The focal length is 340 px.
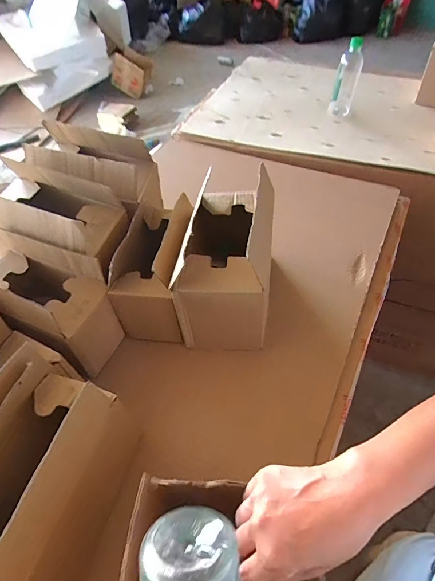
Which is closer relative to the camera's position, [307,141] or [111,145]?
[111,145]

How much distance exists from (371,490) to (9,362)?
383 millimetres

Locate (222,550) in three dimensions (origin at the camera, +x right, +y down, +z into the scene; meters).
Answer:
(0.003, 0.167, 0.221)

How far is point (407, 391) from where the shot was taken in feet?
4.48

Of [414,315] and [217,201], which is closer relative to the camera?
[217,201]

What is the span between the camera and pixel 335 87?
113.9 cm

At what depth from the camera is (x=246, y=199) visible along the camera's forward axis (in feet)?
1.93

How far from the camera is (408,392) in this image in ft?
4.48

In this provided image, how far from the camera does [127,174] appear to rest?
583 mm

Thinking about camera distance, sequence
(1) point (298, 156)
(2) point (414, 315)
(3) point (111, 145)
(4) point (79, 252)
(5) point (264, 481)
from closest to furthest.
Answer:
(5) point (264, 481) < (4) point (79, 252) < (3) point (111, 145) < (1) point (298, 156) < (2) point (414, 315)

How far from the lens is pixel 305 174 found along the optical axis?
880 mm

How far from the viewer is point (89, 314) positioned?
20.01 inches

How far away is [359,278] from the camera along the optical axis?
66.5 cm

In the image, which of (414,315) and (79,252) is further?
(414,315)

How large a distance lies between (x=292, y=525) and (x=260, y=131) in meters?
1.08

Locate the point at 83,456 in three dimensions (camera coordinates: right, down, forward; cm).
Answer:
(-15.5, 19.2, 39.8)

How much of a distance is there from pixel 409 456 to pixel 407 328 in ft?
3.59

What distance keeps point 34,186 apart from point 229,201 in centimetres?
35.1

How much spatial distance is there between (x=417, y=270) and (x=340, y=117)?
548 millimetres

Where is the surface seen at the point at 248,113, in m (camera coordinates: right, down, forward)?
(0.104, -0.590, 1.147)

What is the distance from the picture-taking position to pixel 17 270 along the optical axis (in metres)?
0.56

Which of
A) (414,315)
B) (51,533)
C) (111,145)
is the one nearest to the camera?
(51,533)

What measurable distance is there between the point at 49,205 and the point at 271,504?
1.954ft
